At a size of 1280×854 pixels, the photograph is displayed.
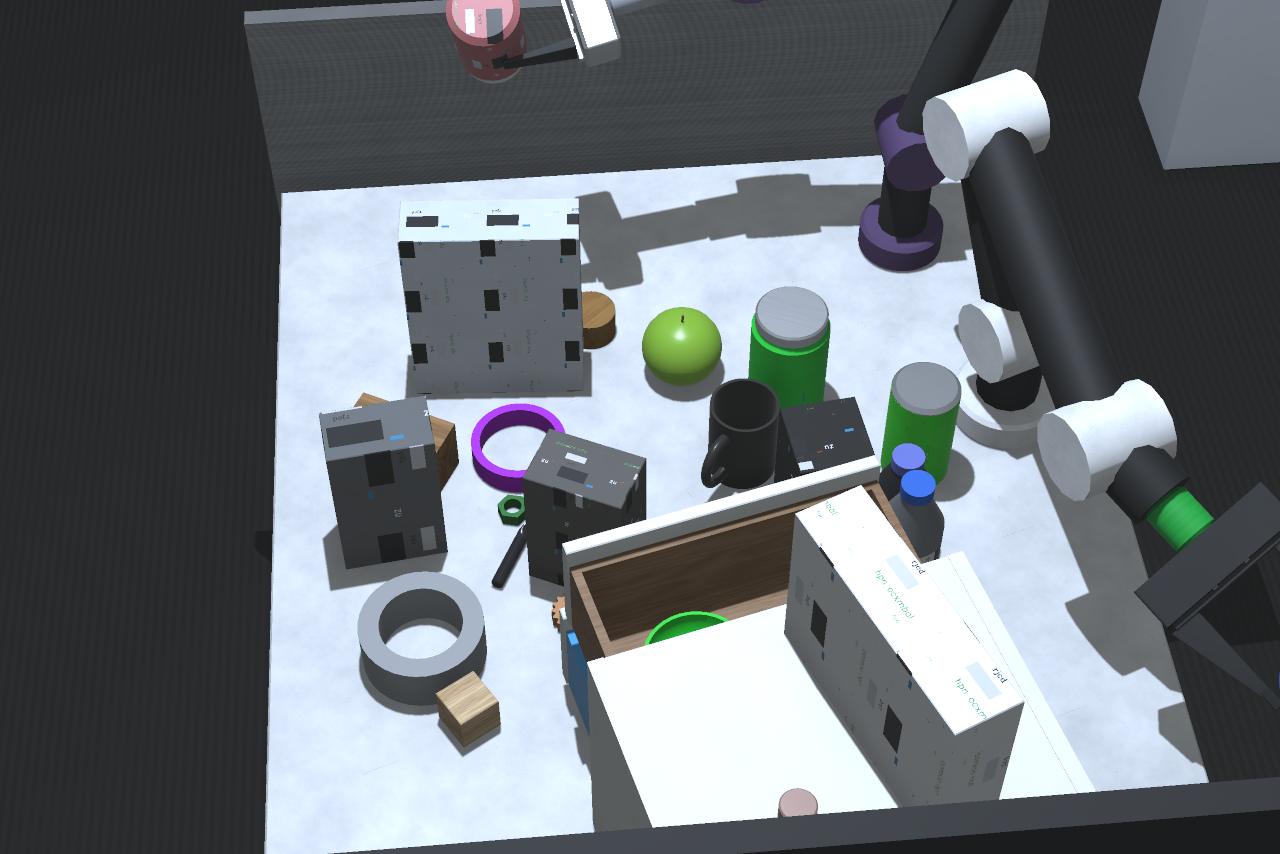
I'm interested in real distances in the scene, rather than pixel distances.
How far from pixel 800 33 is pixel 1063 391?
610 millimetres

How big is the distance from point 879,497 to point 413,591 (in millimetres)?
444

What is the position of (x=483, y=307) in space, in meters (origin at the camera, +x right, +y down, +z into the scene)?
(-0.151, -0.115, 2.024)

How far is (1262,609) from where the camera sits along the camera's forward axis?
304.9cm

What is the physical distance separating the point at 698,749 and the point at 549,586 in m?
0.434

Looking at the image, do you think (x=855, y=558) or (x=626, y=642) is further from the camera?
(x=626, y=642)

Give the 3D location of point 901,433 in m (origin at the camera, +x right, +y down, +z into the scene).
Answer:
(0.247, 0.006, 1.985)

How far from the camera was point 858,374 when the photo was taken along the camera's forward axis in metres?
2.138

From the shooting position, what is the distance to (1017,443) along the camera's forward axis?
2.067 m

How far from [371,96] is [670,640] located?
0.863 m

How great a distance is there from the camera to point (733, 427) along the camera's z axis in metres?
2.071

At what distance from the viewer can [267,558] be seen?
10.196 ft

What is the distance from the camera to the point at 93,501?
317.5 centimetres

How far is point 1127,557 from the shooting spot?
6.538ft

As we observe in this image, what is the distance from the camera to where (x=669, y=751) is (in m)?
1.567

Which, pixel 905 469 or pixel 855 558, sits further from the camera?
pixel 905 469

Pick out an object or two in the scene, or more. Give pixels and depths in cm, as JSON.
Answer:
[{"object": "can", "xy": [923, 414], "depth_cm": 195.1}]

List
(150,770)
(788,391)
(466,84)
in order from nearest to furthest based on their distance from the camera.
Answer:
(788,391) < (466,84) < (150,770)
